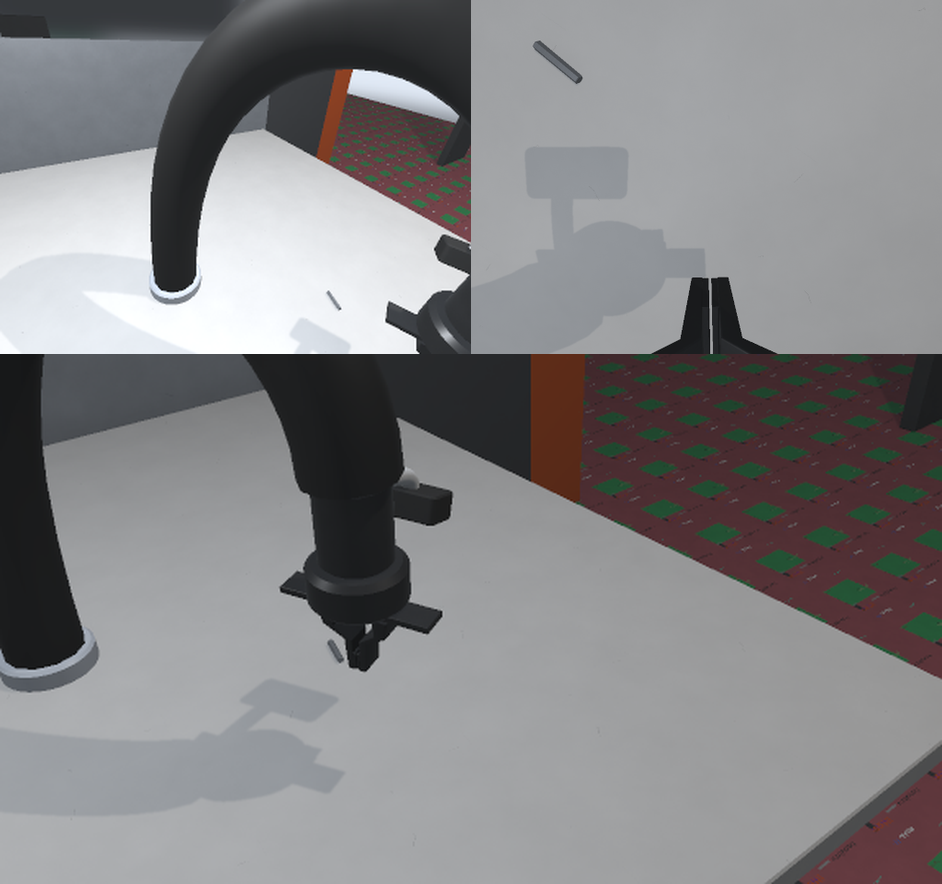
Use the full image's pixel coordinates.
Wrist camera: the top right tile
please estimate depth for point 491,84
The camera is 0.181 meters from point 491,84.

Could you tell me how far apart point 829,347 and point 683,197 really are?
Around 0.185 meters.

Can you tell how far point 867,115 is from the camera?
Somewhere near 0.171 meters.

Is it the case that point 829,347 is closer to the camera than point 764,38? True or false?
False

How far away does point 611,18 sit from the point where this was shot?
Around 0.165 meters.

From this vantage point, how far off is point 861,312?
That's 0.212 meters.

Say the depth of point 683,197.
About 0.195 meters from the camera.

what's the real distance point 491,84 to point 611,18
They're about 0.100 meters apart.

